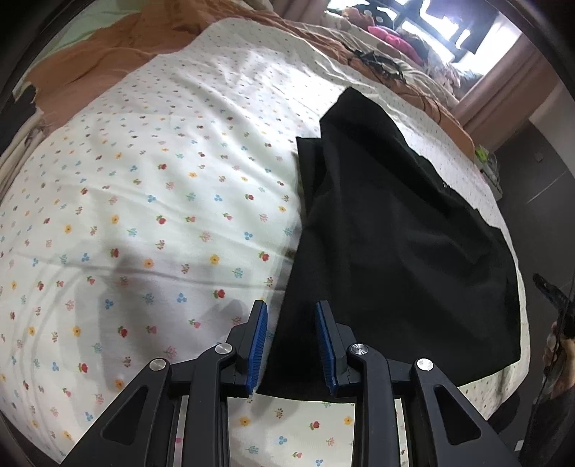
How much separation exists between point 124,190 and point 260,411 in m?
0.207

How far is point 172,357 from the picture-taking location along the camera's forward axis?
0.395ft

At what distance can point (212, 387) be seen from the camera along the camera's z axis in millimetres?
57

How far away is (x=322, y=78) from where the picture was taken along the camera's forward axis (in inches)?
18.80

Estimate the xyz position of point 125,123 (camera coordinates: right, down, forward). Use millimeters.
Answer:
(-207, -161, 189)

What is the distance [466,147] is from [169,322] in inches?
44.57

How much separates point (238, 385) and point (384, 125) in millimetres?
313

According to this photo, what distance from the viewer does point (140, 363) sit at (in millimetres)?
111

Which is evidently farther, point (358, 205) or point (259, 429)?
point (358, 205)

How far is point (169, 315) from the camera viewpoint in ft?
0.429

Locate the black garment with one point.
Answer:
(395, 230)

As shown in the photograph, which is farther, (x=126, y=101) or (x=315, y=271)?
(x=126, y=101)

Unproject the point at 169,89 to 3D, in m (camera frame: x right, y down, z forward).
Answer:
(-0.197, -0.264, 0.251)

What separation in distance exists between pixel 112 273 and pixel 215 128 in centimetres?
20.4

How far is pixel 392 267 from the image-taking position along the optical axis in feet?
0.598

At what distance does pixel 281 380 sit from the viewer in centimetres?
12.9

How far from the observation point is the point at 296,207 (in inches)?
8.41

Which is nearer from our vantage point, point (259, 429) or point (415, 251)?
point (259, 429)
